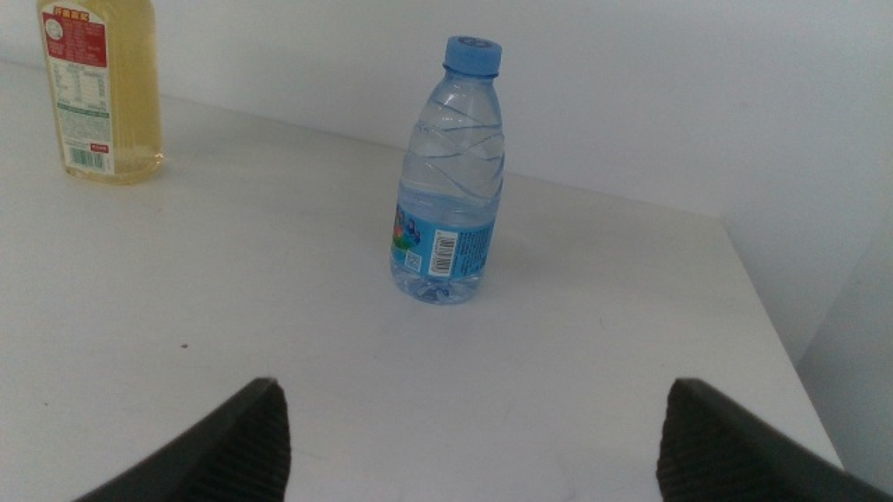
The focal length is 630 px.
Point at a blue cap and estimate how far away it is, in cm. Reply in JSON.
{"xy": [472, 57], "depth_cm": 35.0}
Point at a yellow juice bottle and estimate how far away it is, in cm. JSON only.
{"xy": [98, 32], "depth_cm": 41.9}
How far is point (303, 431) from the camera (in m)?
0.304
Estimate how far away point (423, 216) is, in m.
0.391
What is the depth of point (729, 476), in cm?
9.3
